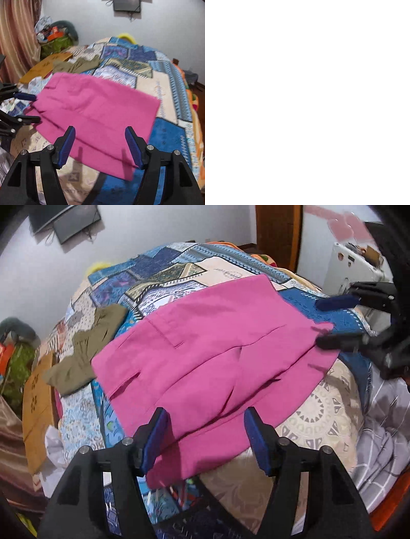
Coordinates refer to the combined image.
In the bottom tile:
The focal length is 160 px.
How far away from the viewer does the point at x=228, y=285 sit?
Estimated at 24.0cm.
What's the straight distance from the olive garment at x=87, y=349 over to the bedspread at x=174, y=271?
It's about 36.4cm.
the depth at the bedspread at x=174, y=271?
40.8cm from the camera.
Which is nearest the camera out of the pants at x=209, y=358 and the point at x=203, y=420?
The point at x=203, y=420, by the look of it.
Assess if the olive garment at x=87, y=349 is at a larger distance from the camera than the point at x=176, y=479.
Yes
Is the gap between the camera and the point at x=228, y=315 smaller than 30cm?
Yes
